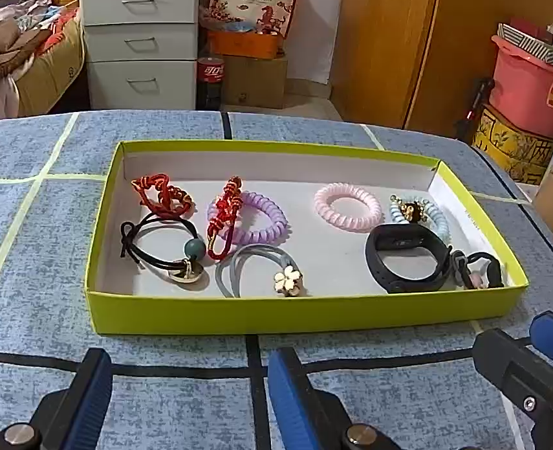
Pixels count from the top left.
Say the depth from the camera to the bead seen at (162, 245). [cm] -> About 24.4 cm
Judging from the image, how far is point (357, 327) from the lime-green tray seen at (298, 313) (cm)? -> About 4.2 cm
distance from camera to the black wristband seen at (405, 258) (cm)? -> About 27.5 cm
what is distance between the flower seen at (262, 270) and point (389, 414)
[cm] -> About 11.2 cm
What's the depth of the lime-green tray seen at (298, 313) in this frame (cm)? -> About 19.7 cm
